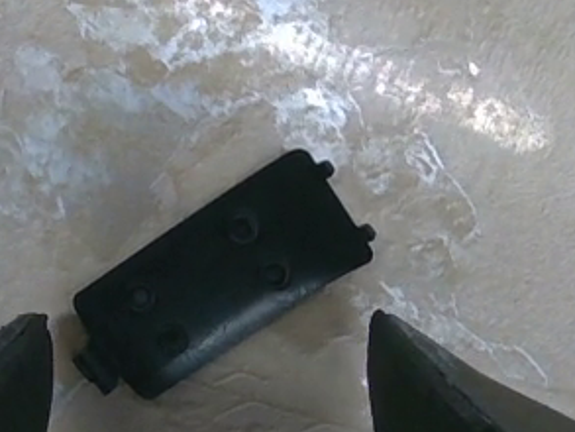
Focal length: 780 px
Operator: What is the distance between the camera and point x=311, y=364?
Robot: Roughly 16.5 centimeters
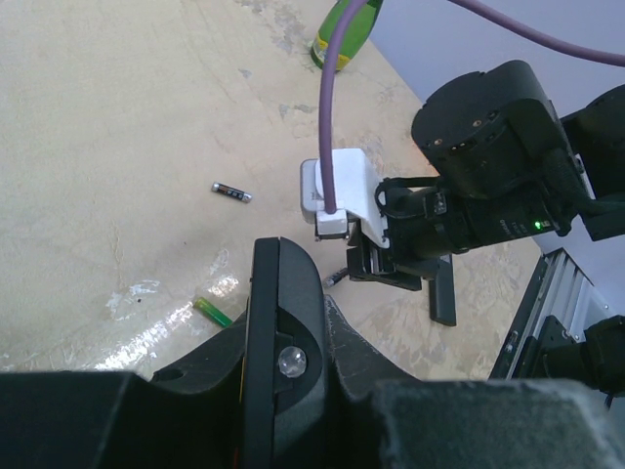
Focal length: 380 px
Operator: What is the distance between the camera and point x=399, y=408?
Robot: Roughly 3.5 centimeters
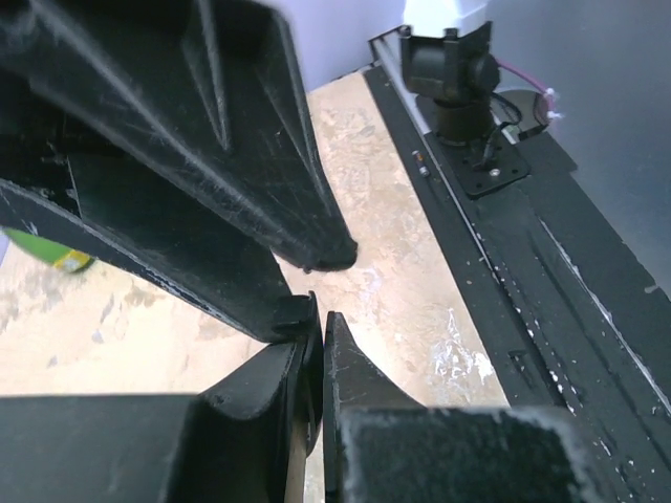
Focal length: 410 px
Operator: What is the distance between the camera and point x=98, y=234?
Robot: Roughly 10.1 centimeters
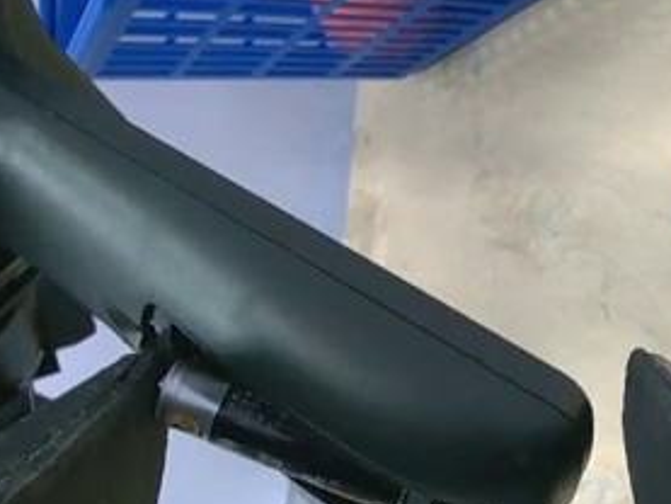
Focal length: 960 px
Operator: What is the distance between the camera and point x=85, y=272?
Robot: Roughly 14.3 centimeters
